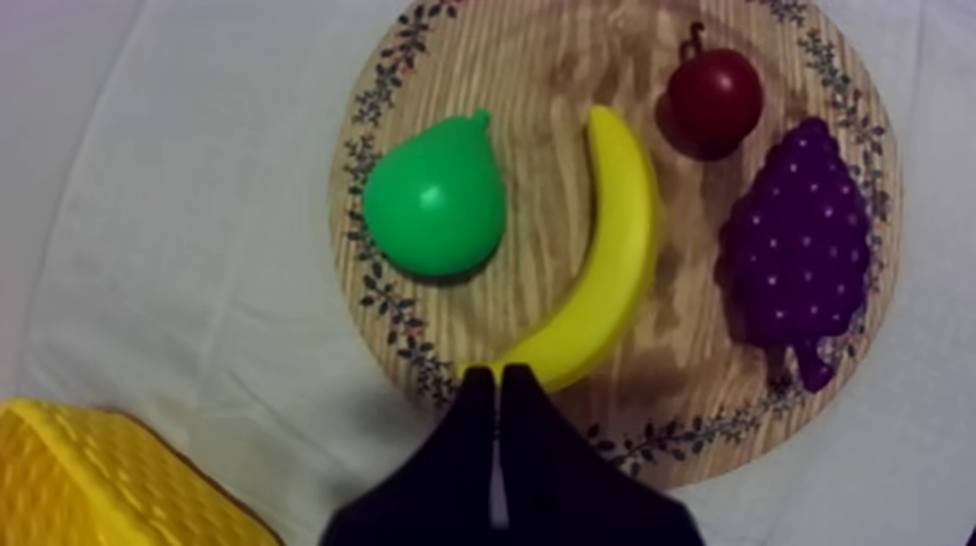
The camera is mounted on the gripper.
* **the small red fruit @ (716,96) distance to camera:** 24.3 cm
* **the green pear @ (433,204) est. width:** 6.8 cm
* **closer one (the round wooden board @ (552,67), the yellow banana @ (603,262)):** the yellow banana
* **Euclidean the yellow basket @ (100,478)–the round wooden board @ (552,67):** 33.7 cm
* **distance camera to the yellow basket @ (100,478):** 22.9 cm
